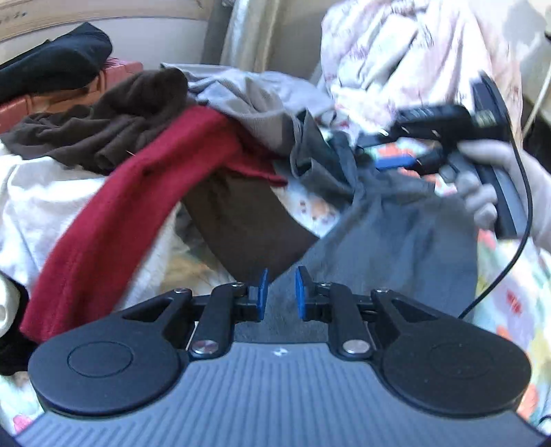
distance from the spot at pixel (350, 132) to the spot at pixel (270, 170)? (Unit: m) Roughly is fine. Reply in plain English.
Approximately 0.31 m.
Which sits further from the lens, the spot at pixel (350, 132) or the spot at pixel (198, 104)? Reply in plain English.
The farther one is the spot at pixel (350, 132).
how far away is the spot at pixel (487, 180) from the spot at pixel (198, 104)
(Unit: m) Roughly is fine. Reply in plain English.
~0.33 m
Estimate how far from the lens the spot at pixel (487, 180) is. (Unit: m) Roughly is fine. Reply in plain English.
The spot at pixel (487, 180) sits about 0.21 m away.
